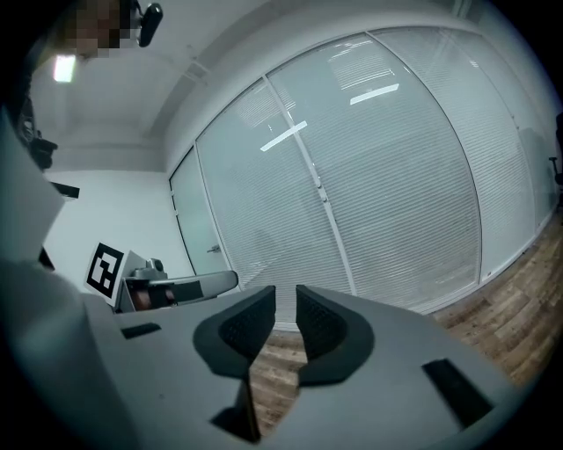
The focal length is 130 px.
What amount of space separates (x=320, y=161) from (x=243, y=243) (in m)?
1.009

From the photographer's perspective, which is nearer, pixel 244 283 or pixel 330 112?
pixel 330 112

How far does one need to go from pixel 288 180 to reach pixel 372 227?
691mm

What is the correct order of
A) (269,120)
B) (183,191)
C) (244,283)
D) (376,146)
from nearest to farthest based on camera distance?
(376,146), (269,120), (244,283), (183,191)

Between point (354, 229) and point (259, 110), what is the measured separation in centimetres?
133.3

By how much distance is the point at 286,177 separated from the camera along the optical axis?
1010 mm

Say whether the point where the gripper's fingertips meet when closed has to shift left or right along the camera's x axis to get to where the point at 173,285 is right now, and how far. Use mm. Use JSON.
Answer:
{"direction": "left", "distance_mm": 113}

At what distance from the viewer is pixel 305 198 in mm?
965

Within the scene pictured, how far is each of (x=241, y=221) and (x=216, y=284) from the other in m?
1.168

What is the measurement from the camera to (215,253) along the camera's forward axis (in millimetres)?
1568

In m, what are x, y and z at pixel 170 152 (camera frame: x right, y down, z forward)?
(-2.061, -1.306, 1.838)

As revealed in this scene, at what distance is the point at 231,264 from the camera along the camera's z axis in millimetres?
1413

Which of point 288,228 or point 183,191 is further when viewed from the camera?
point 183,191

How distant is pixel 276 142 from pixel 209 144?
0.950 metres

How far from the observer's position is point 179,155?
1694 millimetres

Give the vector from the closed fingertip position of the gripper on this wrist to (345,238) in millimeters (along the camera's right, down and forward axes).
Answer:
(447, 54, 768)

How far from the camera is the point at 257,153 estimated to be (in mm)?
1094

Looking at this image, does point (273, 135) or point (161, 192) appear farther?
point (161, 192)

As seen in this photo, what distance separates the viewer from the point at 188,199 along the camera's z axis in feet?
5.612

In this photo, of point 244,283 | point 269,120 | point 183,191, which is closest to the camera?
point 269,120

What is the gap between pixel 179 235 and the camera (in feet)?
6.343

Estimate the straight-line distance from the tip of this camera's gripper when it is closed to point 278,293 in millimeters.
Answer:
1237

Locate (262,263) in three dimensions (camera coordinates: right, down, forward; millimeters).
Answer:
(-185, 376, 1211)

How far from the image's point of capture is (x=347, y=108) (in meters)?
0.732

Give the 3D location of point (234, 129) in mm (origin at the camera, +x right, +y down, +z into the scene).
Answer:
(-499, -979, 1174)

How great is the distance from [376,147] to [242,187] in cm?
113.4

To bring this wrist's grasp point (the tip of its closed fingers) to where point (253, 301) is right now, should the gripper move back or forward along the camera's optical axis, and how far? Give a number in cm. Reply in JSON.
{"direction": "back", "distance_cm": 3.1}
